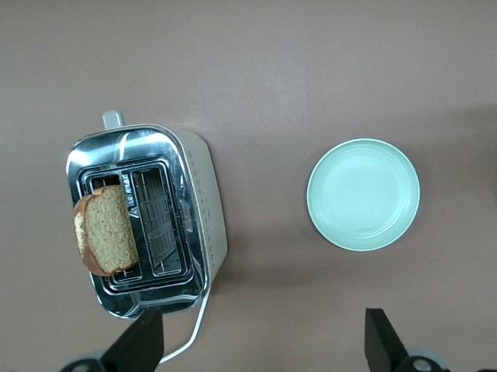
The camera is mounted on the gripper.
Input: Annotating this image, I draw a line starting at the gripper and ending at the toaster. Does it head left or right?
Output: Left
Input: Sliding the toaster straight sideways out of the frame, which way is the longer trip, left or right?
Output: Right
